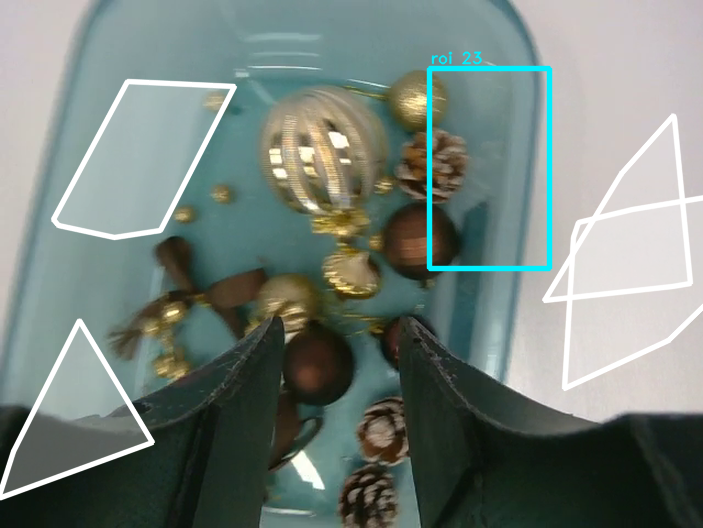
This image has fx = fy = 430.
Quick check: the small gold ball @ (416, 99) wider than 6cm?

nope

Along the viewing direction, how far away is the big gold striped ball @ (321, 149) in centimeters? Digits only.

24.3

